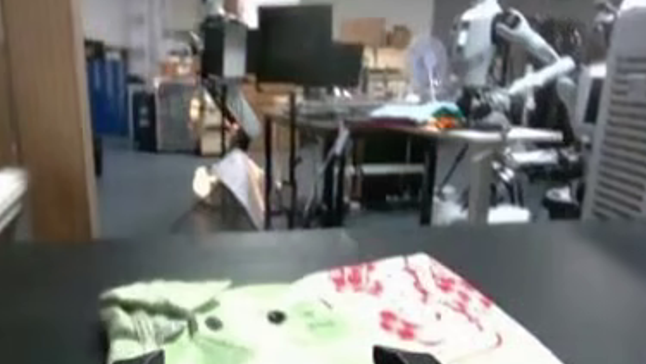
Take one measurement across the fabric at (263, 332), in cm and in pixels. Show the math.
Actual size ≈ 31.1 cm
Endpoints: (106, 326), (542, 345)
Size in the image = √((542 - 106)² + (345 - 326)²) = 436 px
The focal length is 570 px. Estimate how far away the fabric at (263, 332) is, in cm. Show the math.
Distance = focal length × actual size / size in the image = 570 × 31.1 / 436 = 40.7 cm
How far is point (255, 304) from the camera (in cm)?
43.2
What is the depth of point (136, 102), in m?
6.781
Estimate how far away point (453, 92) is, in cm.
299.1
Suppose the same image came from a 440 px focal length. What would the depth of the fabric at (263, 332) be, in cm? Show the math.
Distance = focal length × actual size / size in the image = 440 × 31.1 / 436 = 31.4 cm
